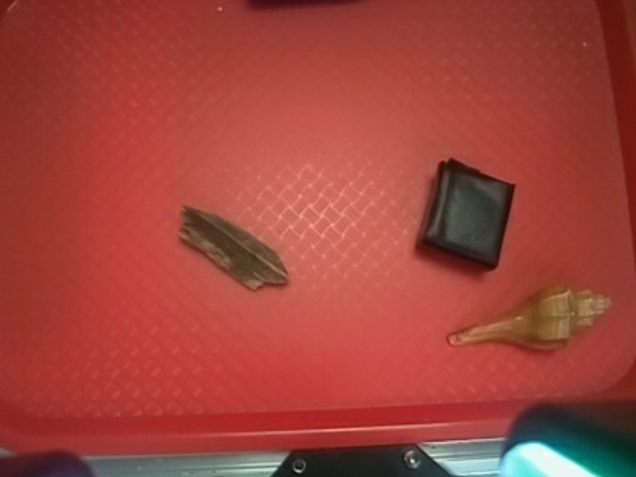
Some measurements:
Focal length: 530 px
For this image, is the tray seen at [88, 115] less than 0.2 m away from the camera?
no
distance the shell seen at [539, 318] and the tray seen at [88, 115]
~0.277 m
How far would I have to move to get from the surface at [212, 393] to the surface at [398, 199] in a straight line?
~0.151 m
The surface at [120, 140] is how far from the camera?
~0.307 m
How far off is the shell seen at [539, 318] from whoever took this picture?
~0.270 m
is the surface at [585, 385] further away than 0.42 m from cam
no
